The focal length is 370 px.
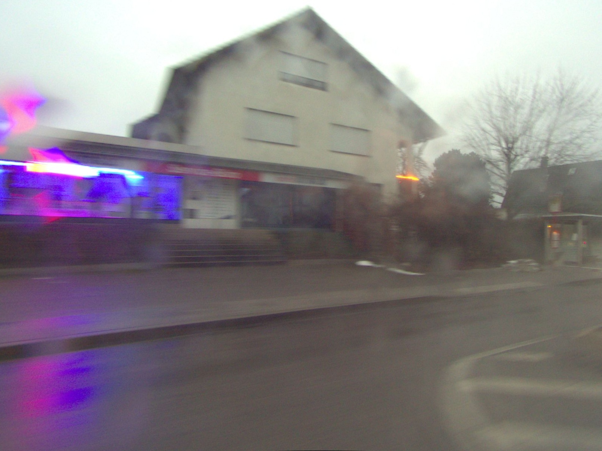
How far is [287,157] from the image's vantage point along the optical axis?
1713 centimetres

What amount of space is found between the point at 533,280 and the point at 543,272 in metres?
2.60

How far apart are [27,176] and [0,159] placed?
83 centimetres

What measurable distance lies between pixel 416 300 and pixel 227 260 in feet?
23.3

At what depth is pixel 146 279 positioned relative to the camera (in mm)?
10212

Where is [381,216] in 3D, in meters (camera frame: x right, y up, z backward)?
(3.20, 0.36, -14.53)

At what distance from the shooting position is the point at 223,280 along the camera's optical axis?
1039 cm

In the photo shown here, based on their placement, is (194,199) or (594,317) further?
(194,199)

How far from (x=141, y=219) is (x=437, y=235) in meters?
12.2

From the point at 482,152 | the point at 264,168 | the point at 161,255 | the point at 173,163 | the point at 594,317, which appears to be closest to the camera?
the point at 594,317

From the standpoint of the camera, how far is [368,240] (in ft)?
53.2

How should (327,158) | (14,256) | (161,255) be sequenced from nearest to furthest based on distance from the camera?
(14,256)
(161,255)
(327,158)

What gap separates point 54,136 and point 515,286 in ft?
51.5

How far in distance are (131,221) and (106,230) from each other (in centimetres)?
103

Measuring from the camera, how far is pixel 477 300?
864 cm

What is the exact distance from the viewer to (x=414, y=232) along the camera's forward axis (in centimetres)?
1570

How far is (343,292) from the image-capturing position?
29.6ft

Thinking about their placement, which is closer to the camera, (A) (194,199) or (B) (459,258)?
(A) (194,199)

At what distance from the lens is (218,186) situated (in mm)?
15702

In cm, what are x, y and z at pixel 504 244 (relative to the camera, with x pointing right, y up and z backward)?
(1096, -96, -1927)

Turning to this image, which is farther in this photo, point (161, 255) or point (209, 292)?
point (161, 255)

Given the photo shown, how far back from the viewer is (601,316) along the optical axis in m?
6.57

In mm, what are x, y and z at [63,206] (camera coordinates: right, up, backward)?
(-8528, 642, -13894)
